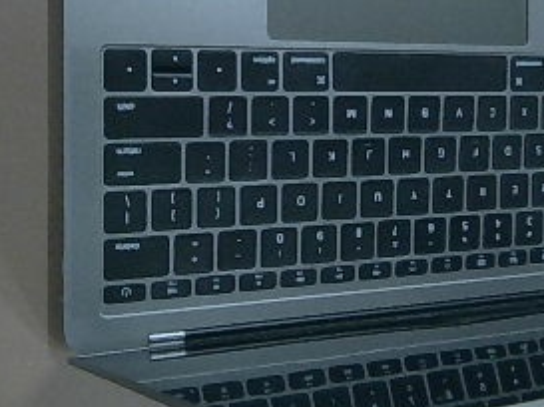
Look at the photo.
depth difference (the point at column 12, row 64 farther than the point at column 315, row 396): 11.8 centimeters
